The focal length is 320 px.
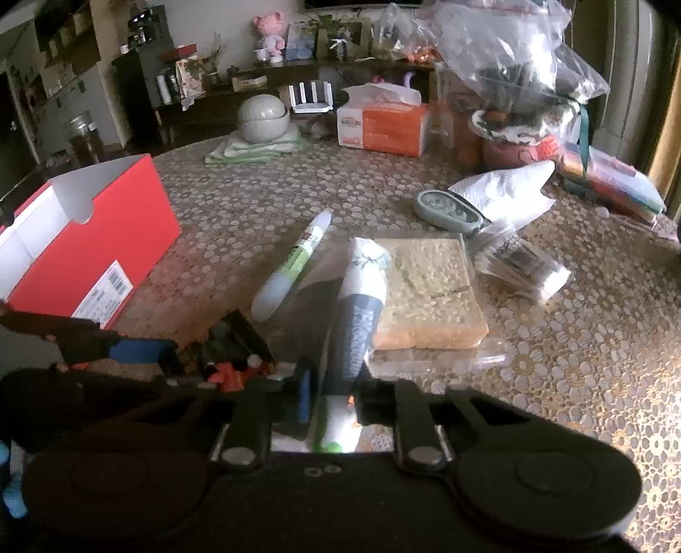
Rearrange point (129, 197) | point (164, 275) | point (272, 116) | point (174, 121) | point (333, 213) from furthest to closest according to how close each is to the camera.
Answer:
point (174, 121) → point (272, 116) → point (333, 213) → point (164, 275) → point (129, 197)

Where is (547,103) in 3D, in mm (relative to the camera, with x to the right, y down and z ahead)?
(257, -226, 266)

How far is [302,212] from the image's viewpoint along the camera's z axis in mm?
342

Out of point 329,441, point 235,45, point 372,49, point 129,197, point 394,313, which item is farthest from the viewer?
point 235,45

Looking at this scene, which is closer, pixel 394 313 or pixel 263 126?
pixel 394 313

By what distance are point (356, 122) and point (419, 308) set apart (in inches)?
12.95

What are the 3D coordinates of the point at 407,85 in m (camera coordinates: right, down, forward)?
(0.364, -1.008, 1.294)

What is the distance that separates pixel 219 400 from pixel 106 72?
3237 mm

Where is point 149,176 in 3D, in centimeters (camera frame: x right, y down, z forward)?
(-18.9, -11.7, 27.2)

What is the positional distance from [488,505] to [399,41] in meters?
1.696

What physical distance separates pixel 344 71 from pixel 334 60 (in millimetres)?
149

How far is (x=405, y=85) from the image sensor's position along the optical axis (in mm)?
1296

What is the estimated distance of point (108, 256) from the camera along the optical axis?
0.787 feet

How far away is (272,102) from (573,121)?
45.0 cm

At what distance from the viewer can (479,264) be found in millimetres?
255

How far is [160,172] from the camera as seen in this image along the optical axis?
493 millimetres

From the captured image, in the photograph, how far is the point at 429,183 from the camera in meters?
0.371

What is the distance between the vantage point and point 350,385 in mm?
117

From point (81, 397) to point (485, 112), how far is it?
0.481m

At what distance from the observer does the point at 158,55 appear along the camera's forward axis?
164.4 centimetres

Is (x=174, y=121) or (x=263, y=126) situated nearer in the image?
(x=263, y=126)

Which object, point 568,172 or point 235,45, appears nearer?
point 568,172

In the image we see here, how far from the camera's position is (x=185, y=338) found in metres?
0.237
